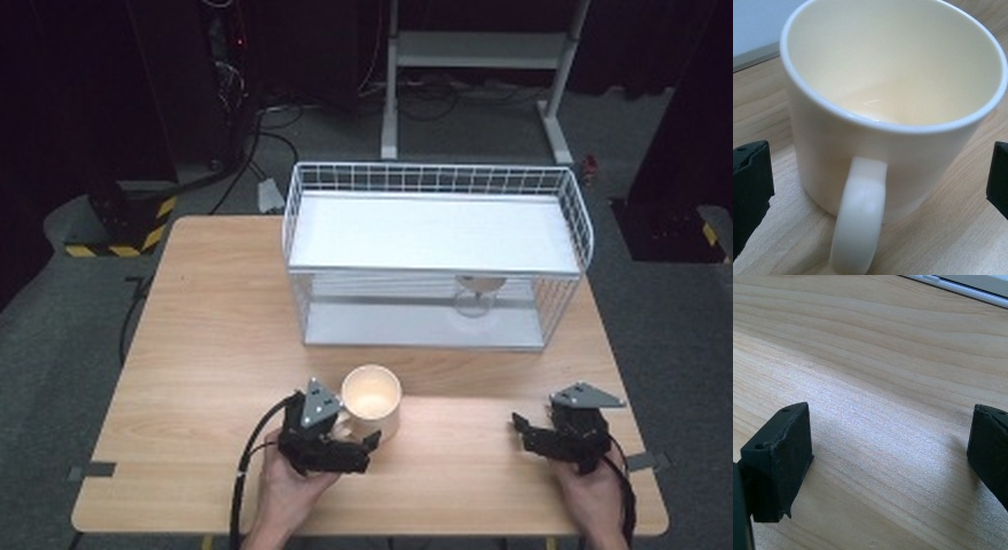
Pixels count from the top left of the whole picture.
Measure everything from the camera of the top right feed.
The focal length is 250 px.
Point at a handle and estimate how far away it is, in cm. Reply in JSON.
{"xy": [858, 218], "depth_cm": 6.7}
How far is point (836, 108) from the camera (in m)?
0.068
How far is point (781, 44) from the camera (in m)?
0.082
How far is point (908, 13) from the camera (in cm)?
11.8
